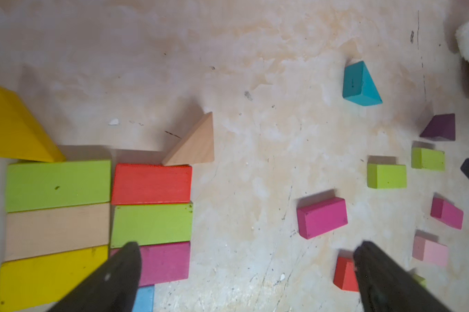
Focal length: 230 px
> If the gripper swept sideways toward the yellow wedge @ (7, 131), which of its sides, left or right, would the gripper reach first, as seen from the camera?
right
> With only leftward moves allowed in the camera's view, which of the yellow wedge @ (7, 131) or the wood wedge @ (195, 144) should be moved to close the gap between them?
the wood wedge
